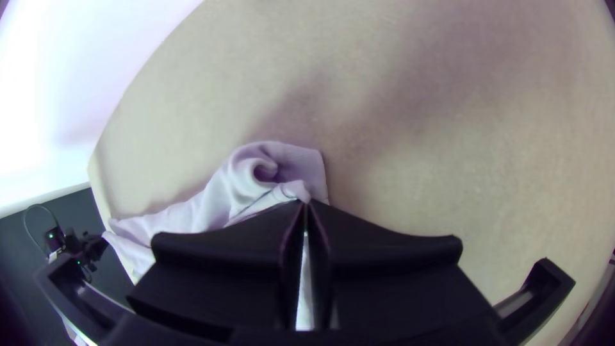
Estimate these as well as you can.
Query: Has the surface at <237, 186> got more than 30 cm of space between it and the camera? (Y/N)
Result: N
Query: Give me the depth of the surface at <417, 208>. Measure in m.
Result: 0.105 m
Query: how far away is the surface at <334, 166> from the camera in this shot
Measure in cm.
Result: 12.0 cm
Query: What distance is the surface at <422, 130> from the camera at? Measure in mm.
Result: 98 mm
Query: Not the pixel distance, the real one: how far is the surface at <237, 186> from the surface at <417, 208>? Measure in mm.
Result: 105 mm
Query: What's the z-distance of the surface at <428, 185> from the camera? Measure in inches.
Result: 4.0 in
